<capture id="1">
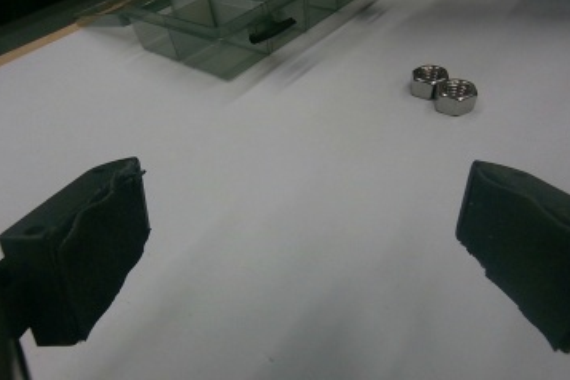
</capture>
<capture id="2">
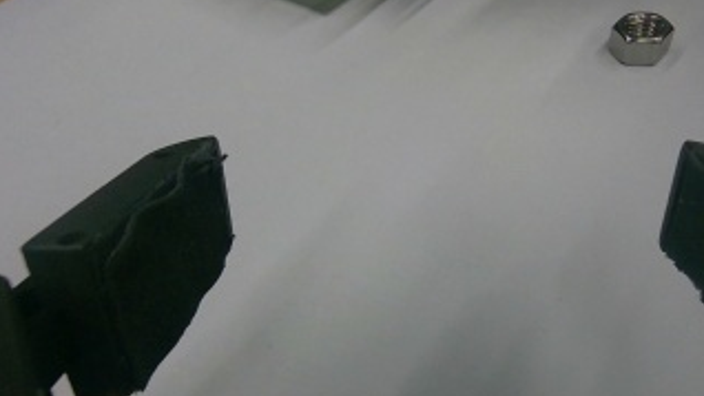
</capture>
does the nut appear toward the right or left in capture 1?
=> Right
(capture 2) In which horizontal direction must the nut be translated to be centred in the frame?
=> Left
